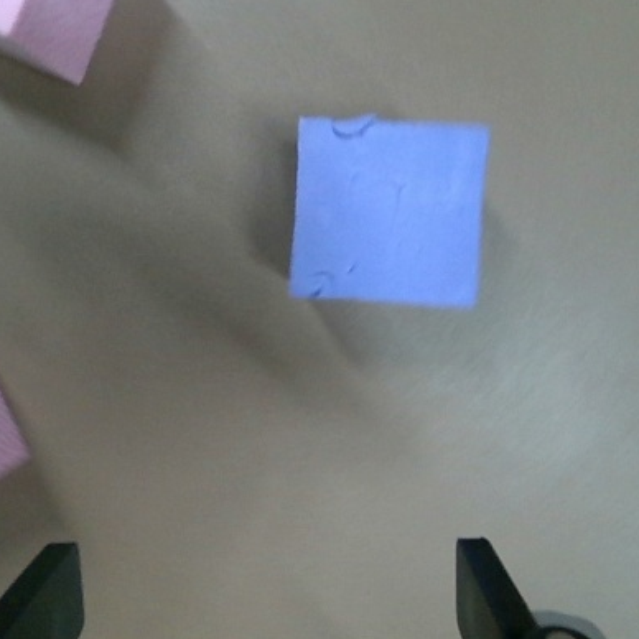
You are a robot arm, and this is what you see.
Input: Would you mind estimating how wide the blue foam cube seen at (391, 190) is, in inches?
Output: 2.4 inches
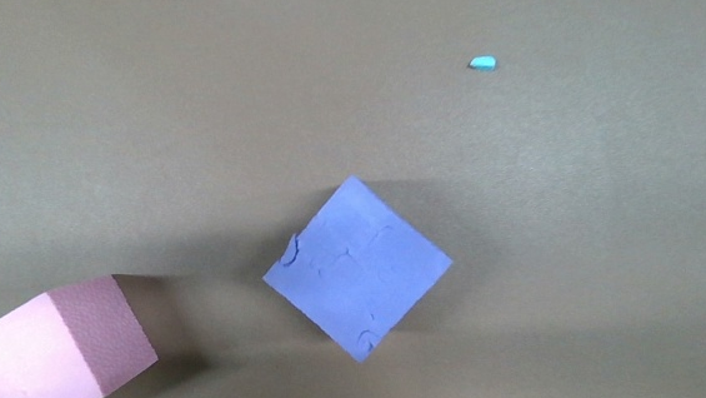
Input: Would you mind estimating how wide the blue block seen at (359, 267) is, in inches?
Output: 2.3 inches
